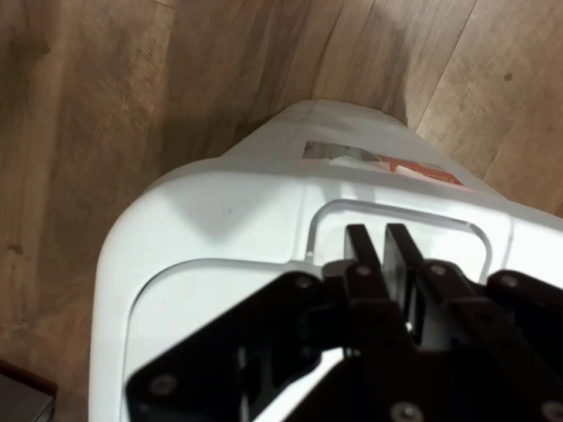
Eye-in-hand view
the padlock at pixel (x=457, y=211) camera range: not in view
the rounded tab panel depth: 20.6 centimeters
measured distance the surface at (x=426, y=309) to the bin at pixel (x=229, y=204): 11.5 centimeters
